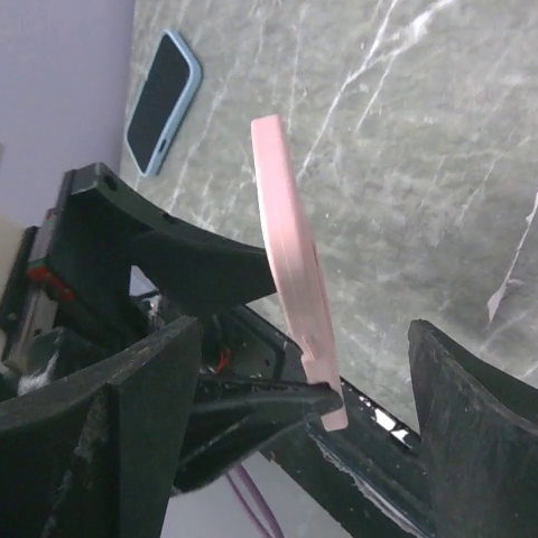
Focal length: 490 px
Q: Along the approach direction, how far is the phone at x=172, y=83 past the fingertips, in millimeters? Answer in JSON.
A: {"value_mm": 377}
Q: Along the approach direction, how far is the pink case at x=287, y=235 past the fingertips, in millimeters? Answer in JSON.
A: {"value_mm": 21}
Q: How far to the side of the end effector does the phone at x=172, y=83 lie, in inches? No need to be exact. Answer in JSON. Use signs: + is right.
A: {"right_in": -6}
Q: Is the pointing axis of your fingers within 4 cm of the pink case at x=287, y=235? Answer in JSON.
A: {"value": true}
